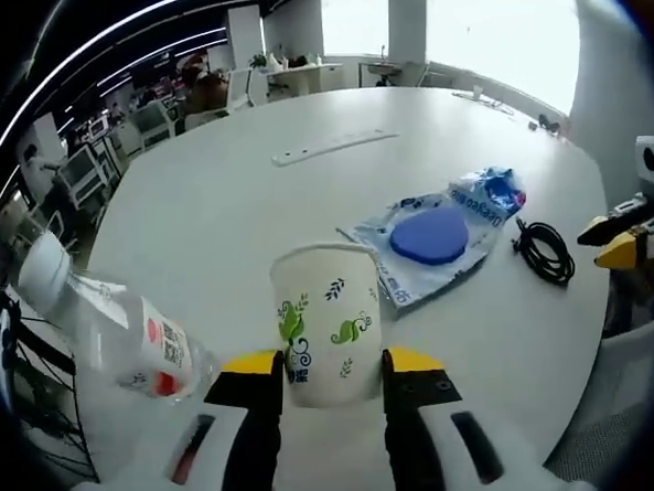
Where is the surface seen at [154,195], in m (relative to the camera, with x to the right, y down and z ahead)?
(-0.367, -0.107, 0.388)

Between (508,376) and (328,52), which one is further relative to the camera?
(328,52)

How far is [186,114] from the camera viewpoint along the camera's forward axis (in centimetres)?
180.8

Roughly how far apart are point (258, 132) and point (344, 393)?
607 mm

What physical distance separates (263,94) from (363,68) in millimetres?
1352

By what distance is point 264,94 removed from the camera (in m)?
2.424

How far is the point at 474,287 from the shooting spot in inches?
8.09

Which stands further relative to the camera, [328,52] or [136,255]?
[328,52]

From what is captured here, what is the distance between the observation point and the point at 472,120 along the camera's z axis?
24.37 inches

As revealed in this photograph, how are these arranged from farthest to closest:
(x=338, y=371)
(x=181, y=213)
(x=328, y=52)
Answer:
(x=328, y=52) → (x=181, y=213) → (x=338, y=371)

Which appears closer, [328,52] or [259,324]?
[259,324]

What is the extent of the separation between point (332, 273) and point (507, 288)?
221 millimetres

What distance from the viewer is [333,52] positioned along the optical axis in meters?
3.120

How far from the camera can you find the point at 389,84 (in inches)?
92.44

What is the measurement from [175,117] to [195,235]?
248.4 centimetres

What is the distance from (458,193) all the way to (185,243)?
0.387 metres

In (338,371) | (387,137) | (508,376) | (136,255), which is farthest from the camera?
(387,137)

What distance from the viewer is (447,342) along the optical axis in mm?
172

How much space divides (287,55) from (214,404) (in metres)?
6.201

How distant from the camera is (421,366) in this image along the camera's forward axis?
0.286ft

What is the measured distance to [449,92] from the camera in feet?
3.454

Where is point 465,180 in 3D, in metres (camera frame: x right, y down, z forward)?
(0.208, -0.099, 0.295)

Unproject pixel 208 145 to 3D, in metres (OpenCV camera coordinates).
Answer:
(-0.325, -0.275, 0.537)
